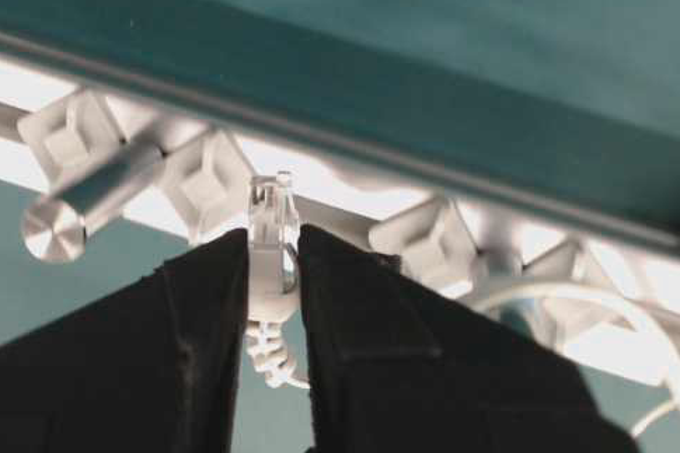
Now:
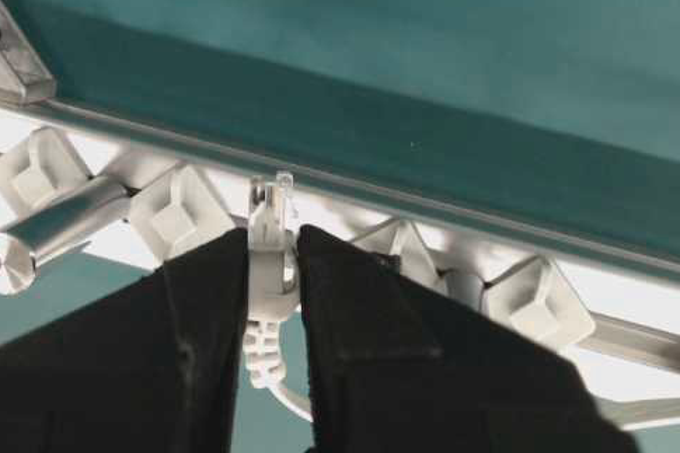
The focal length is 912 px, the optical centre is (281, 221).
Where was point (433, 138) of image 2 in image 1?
[151, 15]
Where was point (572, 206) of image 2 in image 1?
[281, 88]
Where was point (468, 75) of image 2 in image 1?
out of view
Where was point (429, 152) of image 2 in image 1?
[147, 29]
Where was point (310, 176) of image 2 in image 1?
[22, 46]
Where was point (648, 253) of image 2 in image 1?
[347, 135]
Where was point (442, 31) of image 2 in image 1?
out of view
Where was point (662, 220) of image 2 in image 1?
[364, 105]
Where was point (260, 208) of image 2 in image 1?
moved
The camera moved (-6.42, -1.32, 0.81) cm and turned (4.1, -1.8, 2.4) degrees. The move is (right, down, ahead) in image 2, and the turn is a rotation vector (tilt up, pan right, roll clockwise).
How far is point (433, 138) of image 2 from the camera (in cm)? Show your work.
Same point in image 1: (151, 15)
Lens distortion: small
With the camera's turn undone = (151, 15) rotated by (-4.1, 1.8, -2.4) degrees = (175, 88)
Disparity in x = 175 - 433 = -258 px
Pixels from centre = 175 - 281 = -106 px
Depth = (focal length × move right - pixels from centre × move ahead) / disparity = (912 × (-6.42) - (-106) × 0.81) / (-258) = (-5855.04 - (-85.86)) / (-258) = -5769.18 / (-258) = 22.4 cm
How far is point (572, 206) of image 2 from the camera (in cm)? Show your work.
Same point in image 1: (281, 88)
Lens distortion: small
With the camera's turn undone = (281, 88) rotated by (-4.1, 1.8, -2.4) degrees = (305, 154)
Disparity in x = 305 - 572 = -267 px
Pixels from centre = 305 - 281 = 24 px
Depth = (focal length × move right - pixels from centre × move ahead) / disparity = (912 × (-6.42) - 24 × 0.81) / (-267) = (-5855.04 - 19.44) / (-267) = -5874.48 / (-267) = 22.0 cm
